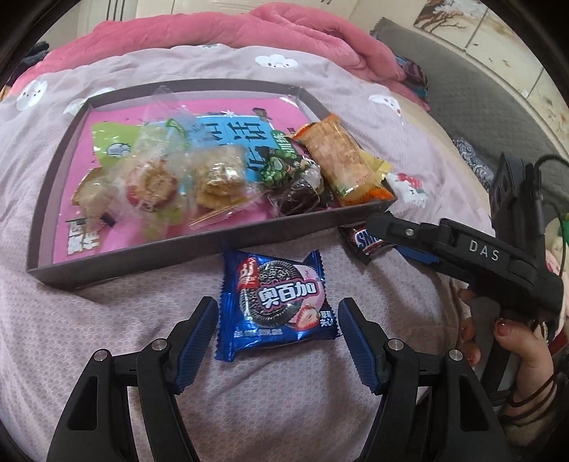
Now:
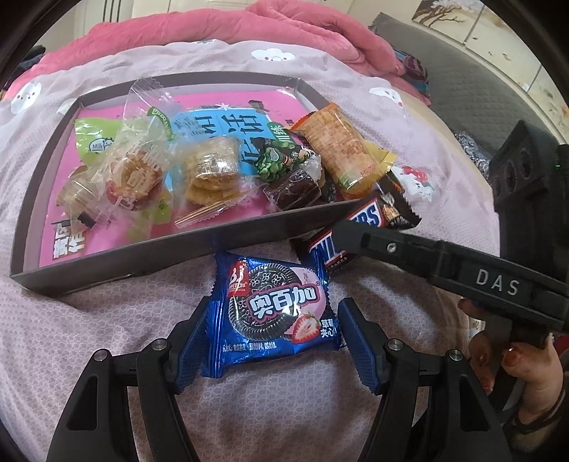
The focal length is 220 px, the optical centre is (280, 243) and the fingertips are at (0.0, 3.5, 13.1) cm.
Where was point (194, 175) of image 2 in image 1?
[205, 181]
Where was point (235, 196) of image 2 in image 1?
[242, 201]
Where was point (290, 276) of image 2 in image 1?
[294, 272]
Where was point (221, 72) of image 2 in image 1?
[227, 79]
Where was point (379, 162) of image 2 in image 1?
[374, 171]
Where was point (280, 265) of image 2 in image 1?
[284, 262]
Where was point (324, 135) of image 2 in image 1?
[323, 146]
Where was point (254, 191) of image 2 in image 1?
[259, 197]
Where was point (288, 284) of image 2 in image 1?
[292, 279]
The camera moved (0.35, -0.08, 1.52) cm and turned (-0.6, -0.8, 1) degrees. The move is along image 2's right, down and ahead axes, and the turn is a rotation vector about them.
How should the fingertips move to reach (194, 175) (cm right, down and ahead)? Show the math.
Same point in image 1: (205, 181)
Lens distortion: too large to triangulate
Depth by eye ~ 11.9 cm
Right of the camera ~ -5.1 cm
Down from the camera ~ -4.0 cm
From the fingertips = (right, down, depth) - fingertips = (-5.1, -4.0, 11.9) - (0.0, 3.5, 13.1) = (-5.1, -7.5, -1.2) cm
If I closed now, would that point be between the fingertips? no
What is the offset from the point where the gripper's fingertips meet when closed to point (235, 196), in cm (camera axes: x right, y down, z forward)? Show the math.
Same point in image 1: (242, 201)
Lens distortion: small
With the camera's turn undone = (242, 201) rotated by (0.6, 0.8, -1) degrees = (244, 199)
Shift in x = 244 - 235 = 9 px, too small to triangulate
Depth by eye ~ 13.4 cm
Right of the camera = (x - centre x) * depth / focal length = (235 - 280) * 13.4 / 220 = -2.7 cm
Down from the camera = (y - centre y) * depth / focal length = (196 - 243) * 13.4 / 220 = -2.9 cm
From the fingertips = (right, down, depth) - fingertips = (-2.7, -2.9, 13.4) - (0.0, 3.5, 13.1) = (-2.7, -6.4, 0.3) cm
If I closed now, would that point be between the fingertips? no
